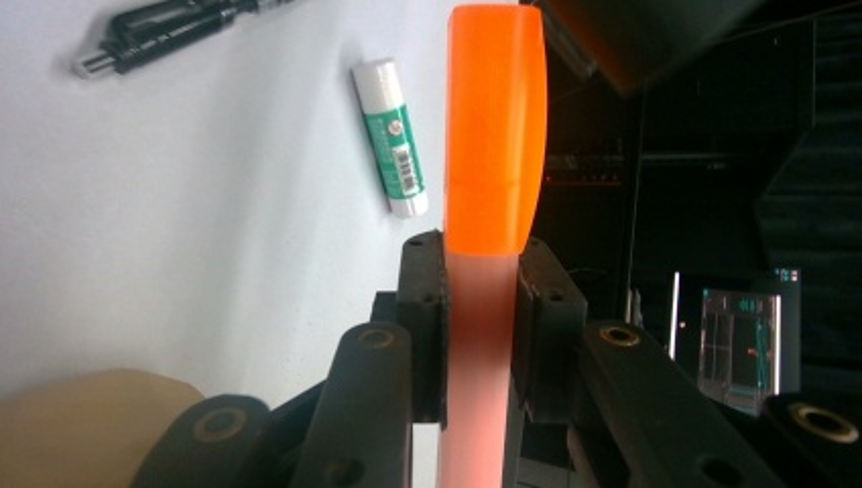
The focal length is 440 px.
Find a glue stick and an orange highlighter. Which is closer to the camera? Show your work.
Glue stick: at (375, 76), depth ~ 24.2 cm
Orange highlighter: at (499, 86), depth ~ 7.3 cm
Comparison: 7.3 < 24.2
Answer: orange highlighter
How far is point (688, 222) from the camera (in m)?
1.583
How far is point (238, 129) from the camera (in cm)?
18.9
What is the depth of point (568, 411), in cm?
8.0
